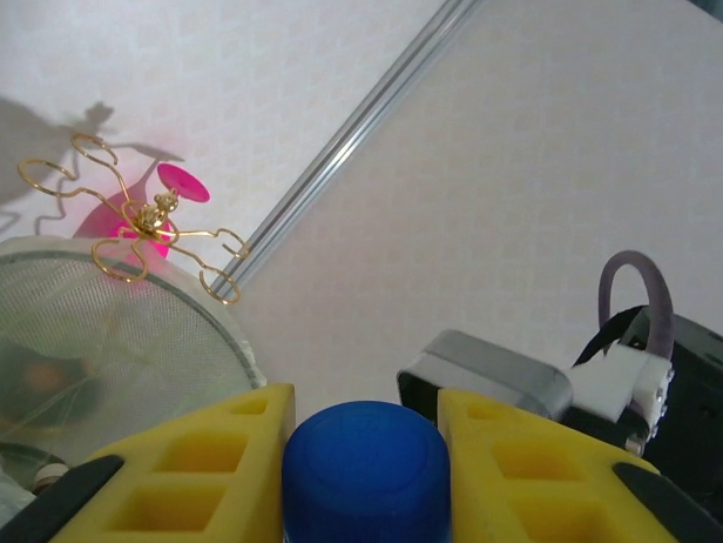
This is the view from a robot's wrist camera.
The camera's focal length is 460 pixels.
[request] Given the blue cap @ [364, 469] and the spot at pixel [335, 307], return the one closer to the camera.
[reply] blue cap @ [364, 469]
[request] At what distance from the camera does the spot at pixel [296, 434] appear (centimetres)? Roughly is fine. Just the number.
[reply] 8
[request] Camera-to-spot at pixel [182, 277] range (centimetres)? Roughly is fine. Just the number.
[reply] 48
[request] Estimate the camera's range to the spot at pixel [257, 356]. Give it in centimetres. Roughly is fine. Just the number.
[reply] 94
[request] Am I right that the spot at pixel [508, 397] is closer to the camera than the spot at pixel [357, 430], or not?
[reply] no
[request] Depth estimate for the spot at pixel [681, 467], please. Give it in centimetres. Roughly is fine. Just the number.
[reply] 17
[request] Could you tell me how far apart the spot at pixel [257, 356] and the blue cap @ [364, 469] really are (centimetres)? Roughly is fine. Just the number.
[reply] 91
